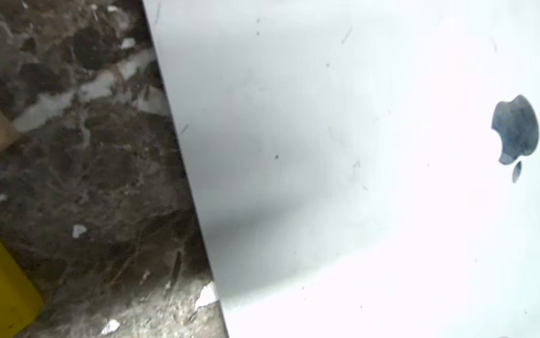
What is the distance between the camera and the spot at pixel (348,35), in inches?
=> 6.4 in
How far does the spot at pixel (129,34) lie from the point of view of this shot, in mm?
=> 141 mm
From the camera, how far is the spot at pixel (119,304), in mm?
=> 150 mm
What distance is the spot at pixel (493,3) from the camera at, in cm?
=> 18.3 cm
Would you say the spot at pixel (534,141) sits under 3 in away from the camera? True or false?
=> false
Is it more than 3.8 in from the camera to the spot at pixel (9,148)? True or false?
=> true
